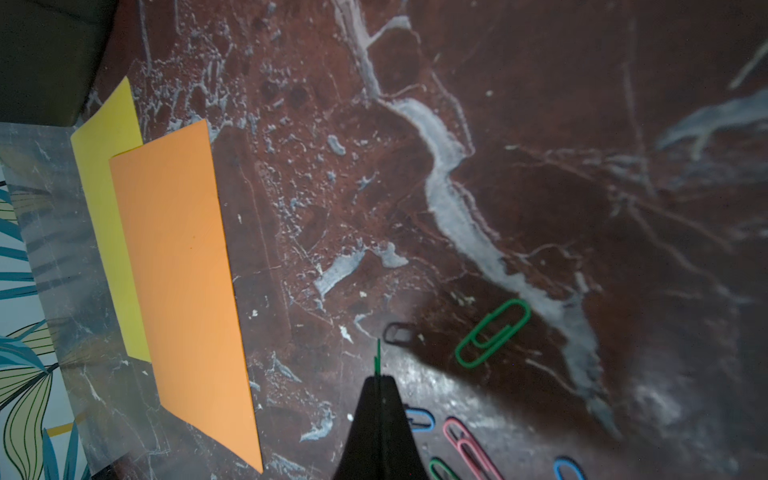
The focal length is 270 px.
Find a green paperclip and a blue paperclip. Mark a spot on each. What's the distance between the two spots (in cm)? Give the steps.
Green paperclip: pixel (492, 345), depth ≈ 8.9 cm
Blue paperclip: pixel (430, 427), depth ≈ 10.6 cm
Gap across the image ≈ 4.0 cm
Depth gap = 10.6 − 8.9 = 1.7 cm
Distance = √(gap across the image² + depth gap²) = √(4.0² + 1.7²) = 4.3 cm
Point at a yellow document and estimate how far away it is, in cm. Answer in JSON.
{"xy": [108, 135], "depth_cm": 22.1}
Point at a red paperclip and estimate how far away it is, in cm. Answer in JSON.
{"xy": [481, 465], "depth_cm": 9.8}
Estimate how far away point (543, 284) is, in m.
0.08
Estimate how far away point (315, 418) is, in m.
0.14
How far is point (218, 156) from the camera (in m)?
0.15
